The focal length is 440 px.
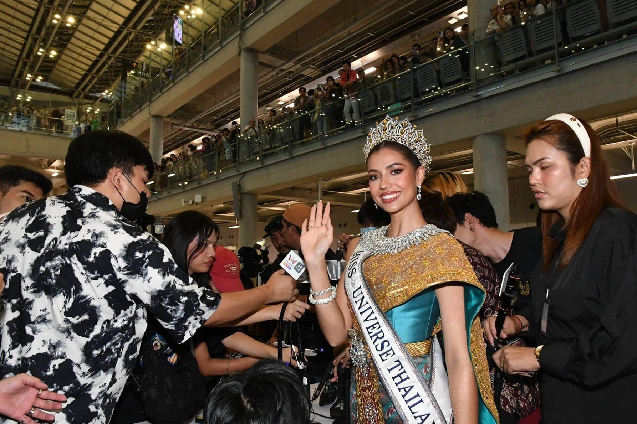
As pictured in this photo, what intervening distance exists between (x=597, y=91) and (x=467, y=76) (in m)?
1.89

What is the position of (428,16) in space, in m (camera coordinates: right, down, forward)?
(2.75, -4.89, 10.96)

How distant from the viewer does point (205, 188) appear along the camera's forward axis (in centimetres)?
1386

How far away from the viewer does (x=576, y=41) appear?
5.61 metres

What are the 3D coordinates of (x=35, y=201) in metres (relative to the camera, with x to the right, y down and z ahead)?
(-0.98, -0.04, 1.54)

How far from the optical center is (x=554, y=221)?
65.6 inches

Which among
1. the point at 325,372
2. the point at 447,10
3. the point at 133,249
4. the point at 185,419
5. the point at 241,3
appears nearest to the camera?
the point at 133,249

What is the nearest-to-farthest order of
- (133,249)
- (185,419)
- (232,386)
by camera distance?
(232,386) < (133,249) < (185,419)

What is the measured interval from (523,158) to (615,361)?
1007 cm

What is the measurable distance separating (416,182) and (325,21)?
11587mm

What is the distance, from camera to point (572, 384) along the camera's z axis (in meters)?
1.41

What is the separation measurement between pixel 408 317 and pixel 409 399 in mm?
265

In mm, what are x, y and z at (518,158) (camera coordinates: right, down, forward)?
(4911, -1310, 10694)

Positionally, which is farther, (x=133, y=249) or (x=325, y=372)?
(x=325, y=372)

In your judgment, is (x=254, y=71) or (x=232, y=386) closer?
(x=232, y=386)

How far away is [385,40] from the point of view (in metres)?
12.2

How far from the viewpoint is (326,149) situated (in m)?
9.65

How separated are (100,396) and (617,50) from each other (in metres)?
6.41

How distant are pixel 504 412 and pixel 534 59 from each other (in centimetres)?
551

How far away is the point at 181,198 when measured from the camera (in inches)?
592

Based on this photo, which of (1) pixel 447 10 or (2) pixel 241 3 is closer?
(1) pixel 447 10

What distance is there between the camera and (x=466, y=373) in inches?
52.1

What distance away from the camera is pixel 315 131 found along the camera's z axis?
387 inches
